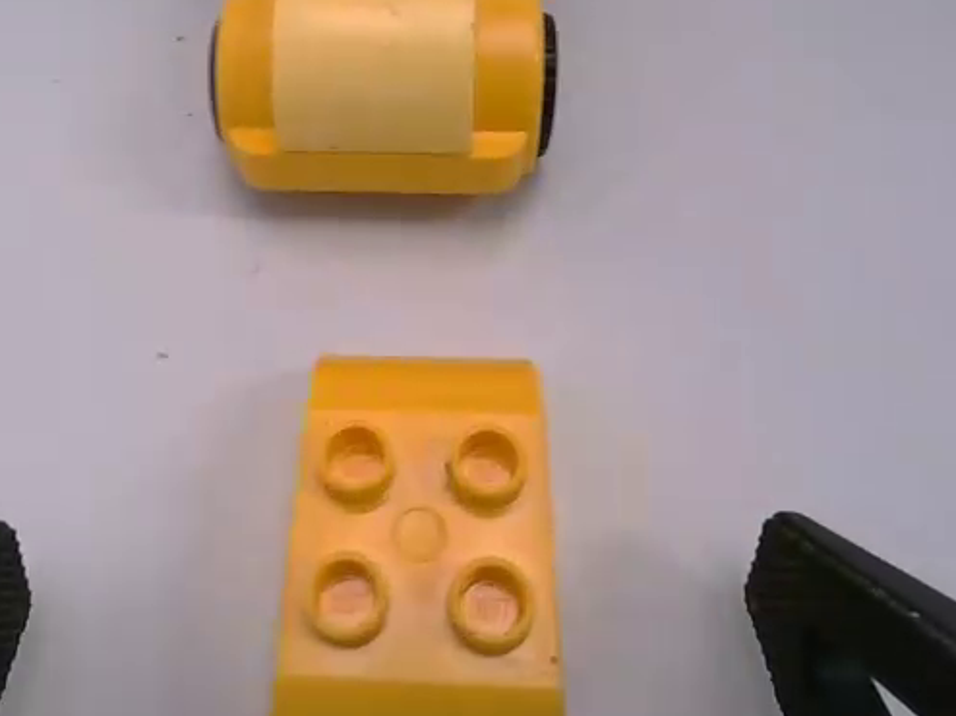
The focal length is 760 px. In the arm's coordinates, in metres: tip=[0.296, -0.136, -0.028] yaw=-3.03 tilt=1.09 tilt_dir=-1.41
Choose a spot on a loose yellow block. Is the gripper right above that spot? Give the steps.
Loose yellow block: pixel (418, 537)
Spot straight below the gripper: (390, 560)
Error right in the picture ≈ 0.004 m
Error up in the picture ≈ 0.001 m
Picture right, in the arm's axes = (cos(yaw), sin(yaw)) = (cos(-3.03), sin(-3.03)) = (-0.994, -0.111)
Picture up, in the arm's axes = (-sin(yaw), cos(yaw)) = (0.111, -0.994)
Move = error right · picture right + error up · picture up = 0.004 · (-0.994, -0.111) + 0.001 · (0.111, -0.994) = (-0.004, -0.001) m
Goal = tip + move = (0.296, -0.136) + (-0.004, -0.001) = (0.292, -0.137) m
Length of the move = √((-0.004)² + (-0.001)²) = 0.004 m
Lined up (within 0.02 m)? 0.004 < 0.02, so yes
